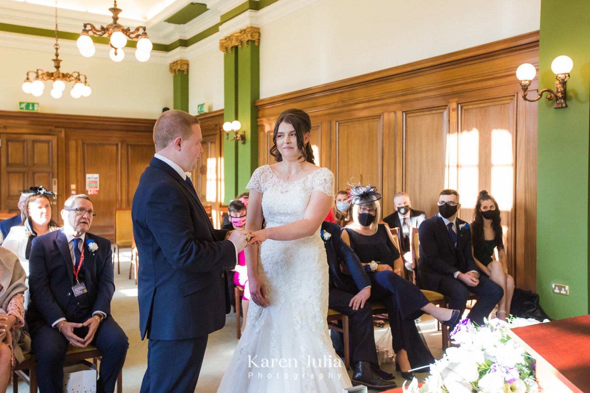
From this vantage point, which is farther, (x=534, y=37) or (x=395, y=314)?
(x=534, y=37)

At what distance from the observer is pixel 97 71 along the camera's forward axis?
11.6m

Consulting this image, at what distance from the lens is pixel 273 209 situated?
270cm

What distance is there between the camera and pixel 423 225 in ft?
15.5

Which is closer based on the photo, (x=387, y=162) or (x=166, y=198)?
(x=166, y=198)

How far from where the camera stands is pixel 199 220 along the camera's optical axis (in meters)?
2.16

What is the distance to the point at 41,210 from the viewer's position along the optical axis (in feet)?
13.4

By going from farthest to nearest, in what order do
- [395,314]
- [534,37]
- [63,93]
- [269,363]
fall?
[63,93], [534,37], [395,314], [269,363]

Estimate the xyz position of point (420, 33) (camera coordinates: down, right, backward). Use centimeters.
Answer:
(-209, 160, -627)

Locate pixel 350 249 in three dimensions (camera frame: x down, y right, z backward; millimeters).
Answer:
(436, 456, -4020)

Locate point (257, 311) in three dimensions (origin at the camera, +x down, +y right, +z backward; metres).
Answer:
(0.65, -0.21, -2.77)

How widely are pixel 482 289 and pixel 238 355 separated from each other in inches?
108

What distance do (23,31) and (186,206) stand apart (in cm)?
1084

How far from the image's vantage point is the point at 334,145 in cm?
781

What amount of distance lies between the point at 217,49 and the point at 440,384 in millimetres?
10349

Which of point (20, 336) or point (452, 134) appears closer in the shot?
point (20, 336)

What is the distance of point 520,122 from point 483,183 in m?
0.78

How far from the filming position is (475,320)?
445 cm

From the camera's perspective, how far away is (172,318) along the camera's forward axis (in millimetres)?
2090

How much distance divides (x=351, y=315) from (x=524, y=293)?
214 centimetres

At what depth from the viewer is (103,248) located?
11.4 feet

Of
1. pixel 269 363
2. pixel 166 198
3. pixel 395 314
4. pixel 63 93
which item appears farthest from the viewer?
pixel 63 93

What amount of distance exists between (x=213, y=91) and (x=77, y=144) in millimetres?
3577
